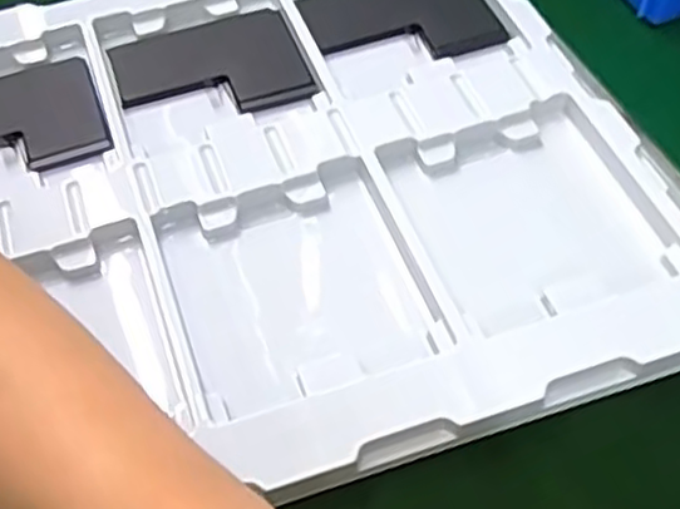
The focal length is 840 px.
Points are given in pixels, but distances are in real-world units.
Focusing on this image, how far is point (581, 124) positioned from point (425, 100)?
6.9 cm

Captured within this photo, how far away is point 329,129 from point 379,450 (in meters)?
0.14

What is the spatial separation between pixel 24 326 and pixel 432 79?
0.23 m

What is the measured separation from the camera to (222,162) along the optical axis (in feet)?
1.18

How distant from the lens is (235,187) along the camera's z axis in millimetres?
350

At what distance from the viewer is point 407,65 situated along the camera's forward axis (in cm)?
39.7

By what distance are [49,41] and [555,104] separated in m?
0.24

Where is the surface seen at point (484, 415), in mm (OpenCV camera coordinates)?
(49, 55, 297)

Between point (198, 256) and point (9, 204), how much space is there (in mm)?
85

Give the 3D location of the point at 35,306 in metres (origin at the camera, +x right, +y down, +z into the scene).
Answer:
(-0.094, 0.016, 0.250)

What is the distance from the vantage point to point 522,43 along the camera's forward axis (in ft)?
1.31

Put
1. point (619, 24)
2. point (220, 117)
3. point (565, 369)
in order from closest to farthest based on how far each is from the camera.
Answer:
point (565, 369) < point (220, 117) < point (619, 24)

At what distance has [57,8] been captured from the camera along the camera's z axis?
1.330ft

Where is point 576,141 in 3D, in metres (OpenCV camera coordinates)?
(0.104, -0.051, 0.379)

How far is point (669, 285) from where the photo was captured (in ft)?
1.08

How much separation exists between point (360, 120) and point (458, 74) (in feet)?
0.18

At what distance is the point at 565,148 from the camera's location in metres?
0.38

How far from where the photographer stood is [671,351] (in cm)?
31.2

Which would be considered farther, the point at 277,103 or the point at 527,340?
the point at 277,103

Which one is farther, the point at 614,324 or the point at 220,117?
the point at 220,117

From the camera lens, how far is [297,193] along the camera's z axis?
35.5 centimetres

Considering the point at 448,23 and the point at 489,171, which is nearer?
the point at 489,171

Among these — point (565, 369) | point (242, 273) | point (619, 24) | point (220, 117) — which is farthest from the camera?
point (619, 24)
